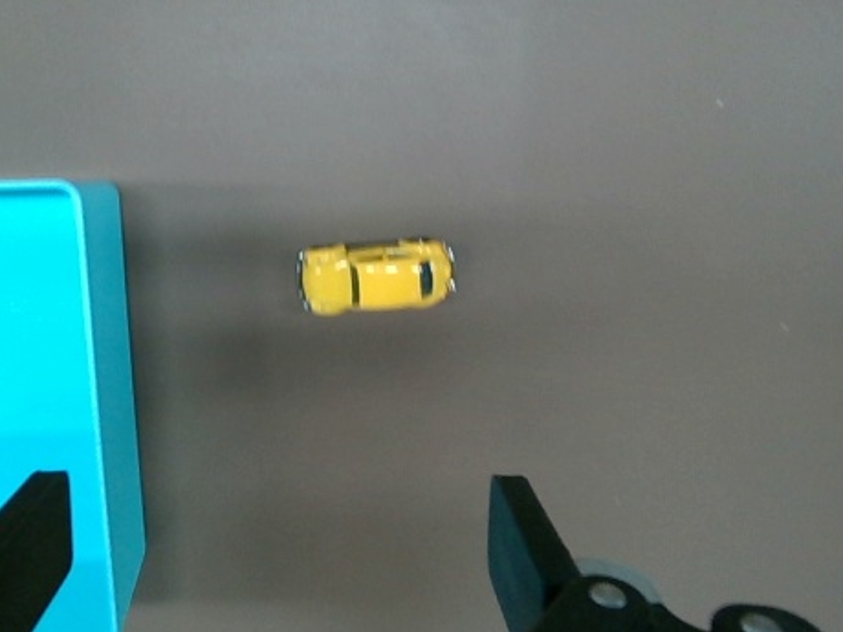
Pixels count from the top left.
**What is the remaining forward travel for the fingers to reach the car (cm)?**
approx. 32.6 centimetres

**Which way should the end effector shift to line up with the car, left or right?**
right

